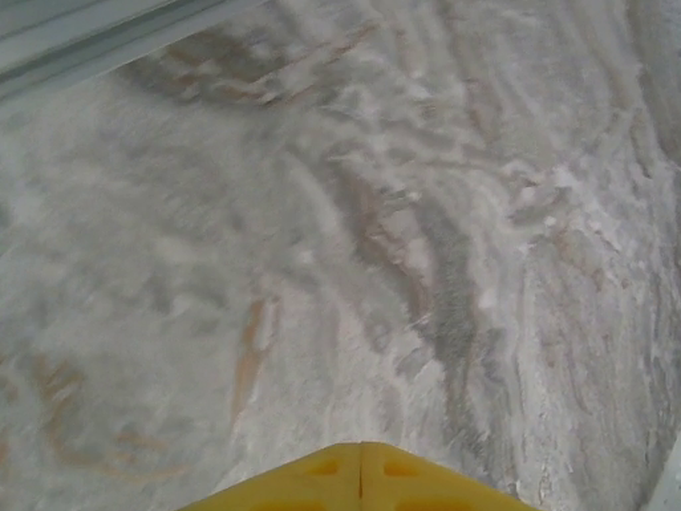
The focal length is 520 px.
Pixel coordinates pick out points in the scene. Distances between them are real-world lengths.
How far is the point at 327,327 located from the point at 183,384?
0.211 ft

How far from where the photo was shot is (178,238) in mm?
194

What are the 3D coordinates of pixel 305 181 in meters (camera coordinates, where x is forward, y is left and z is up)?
(0.226, 0.015, 0.032)

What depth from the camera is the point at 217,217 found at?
20.3 centimetres

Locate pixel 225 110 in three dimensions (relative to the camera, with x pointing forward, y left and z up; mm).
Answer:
(209, 46, 57)

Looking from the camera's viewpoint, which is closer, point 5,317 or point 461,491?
point 461,491

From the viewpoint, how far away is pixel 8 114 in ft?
0.554

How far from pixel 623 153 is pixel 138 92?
0.330 metres

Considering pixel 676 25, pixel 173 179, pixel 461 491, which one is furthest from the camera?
pixel 676 25

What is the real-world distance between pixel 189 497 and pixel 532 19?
32.4 cm

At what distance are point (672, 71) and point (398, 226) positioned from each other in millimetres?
330

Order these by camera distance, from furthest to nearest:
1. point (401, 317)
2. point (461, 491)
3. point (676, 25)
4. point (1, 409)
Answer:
point (676, 25) → point (401, 317) → point (1, 409) → point (461, 491)

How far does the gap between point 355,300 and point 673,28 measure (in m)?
0.398

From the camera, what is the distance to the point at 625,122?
376 millimetres

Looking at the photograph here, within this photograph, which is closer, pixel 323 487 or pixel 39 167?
pixel 323 487

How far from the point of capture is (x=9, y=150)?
168mm

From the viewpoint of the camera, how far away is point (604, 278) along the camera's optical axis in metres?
0.345

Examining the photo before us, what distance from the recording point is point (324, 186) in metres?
0.231

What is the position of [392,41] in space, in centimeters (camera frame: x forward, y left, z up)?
(26.0, -2.6, 10.5)

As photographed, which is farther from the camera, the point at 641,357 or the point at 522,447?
the point at 641,357

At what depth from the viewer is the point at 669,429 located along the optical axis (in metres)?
0.377

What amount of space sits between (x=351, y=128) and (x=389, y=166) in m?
0.027

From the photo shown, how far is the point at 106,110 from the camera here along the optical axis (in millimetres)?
185
